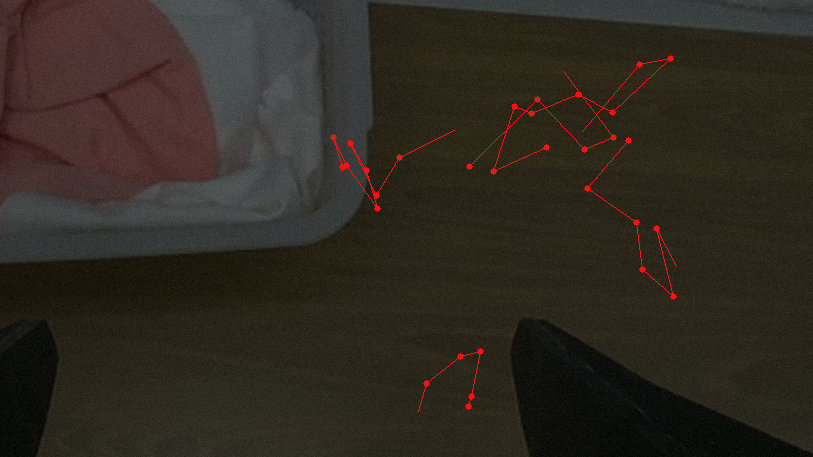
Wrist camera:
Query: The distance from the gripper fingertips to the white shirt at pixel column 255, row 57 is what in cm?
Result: roughly 39.7cm
